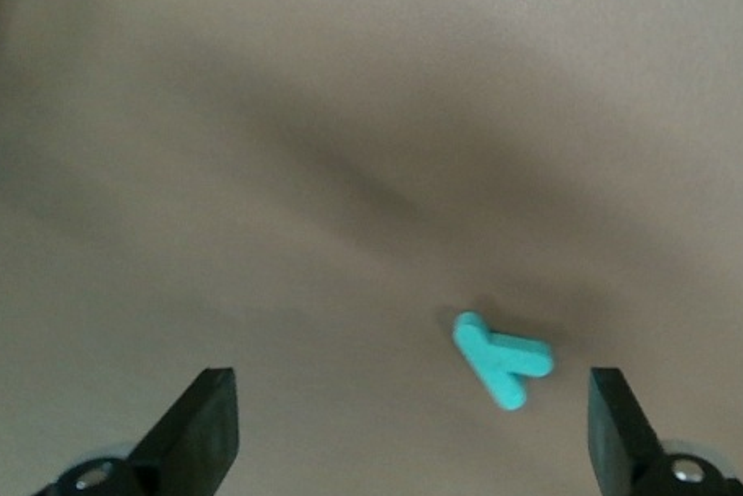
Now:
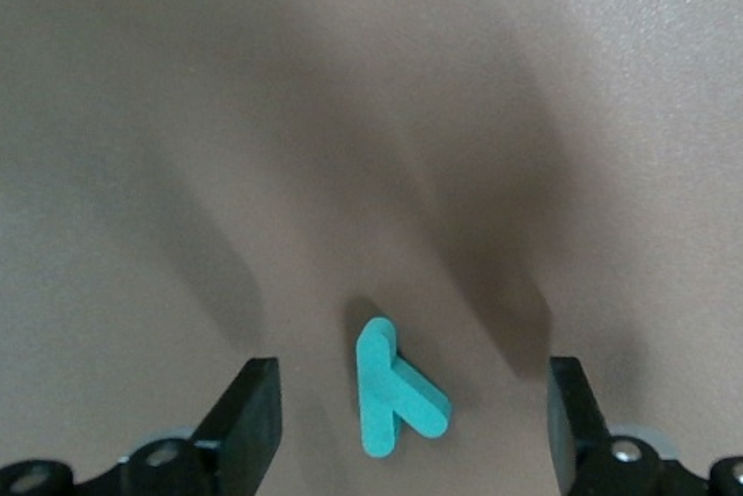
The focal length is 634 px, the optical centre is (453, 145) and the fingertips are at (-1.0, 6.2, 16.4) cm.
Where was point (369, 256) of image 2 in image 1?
[437, 267]
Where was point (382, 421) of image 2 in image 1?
[502, 382]
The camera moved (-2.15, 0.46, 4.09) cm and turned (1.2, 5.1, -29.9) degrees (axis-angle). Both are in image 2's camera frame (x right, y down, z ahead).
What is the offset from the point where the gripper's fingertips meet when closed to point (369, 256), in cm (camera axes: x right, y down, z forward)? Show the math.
In image 1: (437, 267)
Lens distortion: small
Corrected for the turn = (437, 267) rotated by (-1.2, -5.1, 29.9) degrees = (319, 242)
Parallax in x = 319 - 369 = -50 px
Pixels from centre = 319 - 453 = -134 px
Depth = (focal length * move right - pixels from centre * move ahead) / parallax = (634 * (-2.15) - (-134) * 4.09) / (-50) = (-1363.1 - (-548.06)) / (-50) = -815.04 / (-50) = 16.3 cm
Right of the camera = (x - centre x) * depth / focal length = (369 - 453) * 16.3 / 634 = -2.2 cm
Down from the camera = (y - centre y) * depth / focal length = (256 - 145) * 16.3 / 634 = 2.9 cm
Offset = (right, down, depth) - fingertips = (-2.2, 2.9, 16.3) - (-1.0, 6.2, 16.4) = (-1.2, -3.3, -0.1) cm
Between the fingers? no
